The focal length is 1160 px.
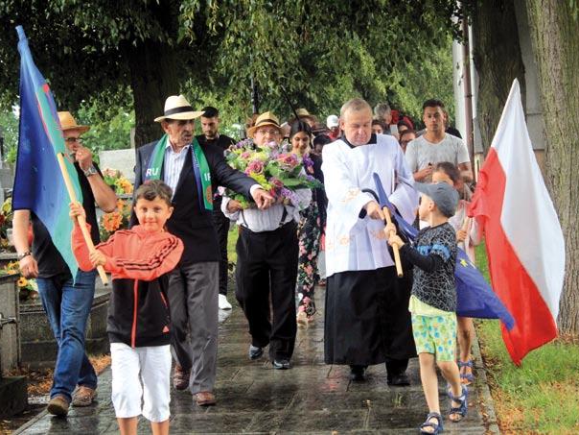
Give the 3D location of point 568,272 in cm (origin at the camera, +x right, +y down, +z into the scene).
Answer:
(232, 45, 964)

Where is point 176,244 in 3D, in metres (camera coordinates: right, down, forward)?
(-0.63, 0.15, 6.45)

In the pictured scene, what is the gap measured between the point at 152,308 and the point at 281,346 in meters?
2.95

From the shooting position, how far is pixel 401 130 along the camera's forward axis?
1469 cm

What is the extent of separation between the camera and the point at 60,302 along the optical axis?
314 inches

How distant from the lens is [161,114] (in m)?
17.5

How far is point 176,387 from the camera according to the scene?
8.64 meters

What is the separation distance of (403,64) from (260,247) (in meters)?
10.3

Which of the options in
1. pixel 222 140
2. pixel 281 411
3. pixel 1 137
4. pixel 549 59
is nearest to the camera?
pixel 281 411

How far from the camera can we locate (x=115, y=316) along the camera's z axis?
648cm

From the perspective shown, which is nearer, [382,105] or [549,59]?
[549,59]

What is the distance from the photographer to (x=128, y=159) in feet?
92.6

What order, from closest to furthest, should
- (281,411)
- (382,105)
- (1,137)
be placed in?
(281,411), (382,105), (1,137)

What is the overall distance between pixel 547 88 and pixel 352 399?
338 cm

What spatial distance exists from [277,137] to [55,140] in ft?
11.3

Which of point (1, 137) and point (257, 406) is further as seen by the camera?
point (1, 137)

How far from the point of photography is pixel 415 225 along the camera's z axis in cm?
1112

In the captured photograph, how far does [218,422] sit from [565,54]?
14.1 ft

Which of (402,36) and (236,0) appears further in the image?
(402,36)

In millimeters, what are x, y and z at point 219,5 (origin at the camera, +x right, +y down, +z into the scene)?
(-863, -2596, 14164)

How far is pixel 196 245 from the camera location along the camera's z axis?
8.27 m

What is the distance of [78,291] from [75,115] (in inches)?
491

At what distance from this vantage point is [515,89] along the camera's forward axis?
8.70 m
